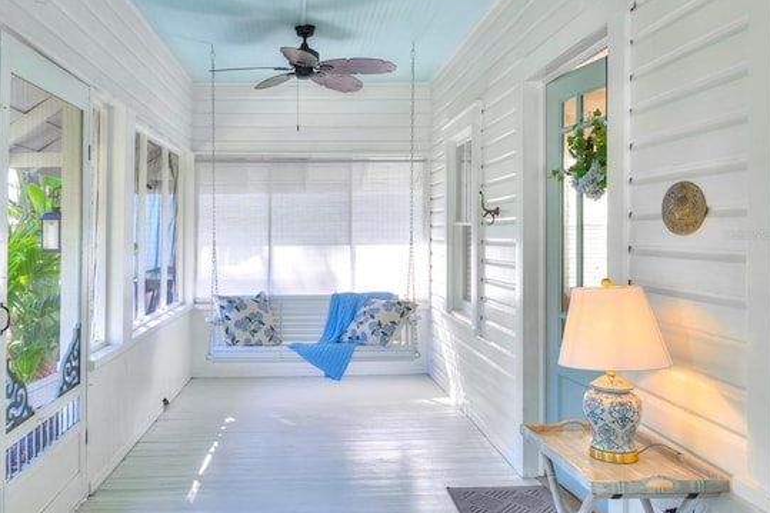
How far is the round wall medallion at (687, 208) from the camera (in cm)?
170.7
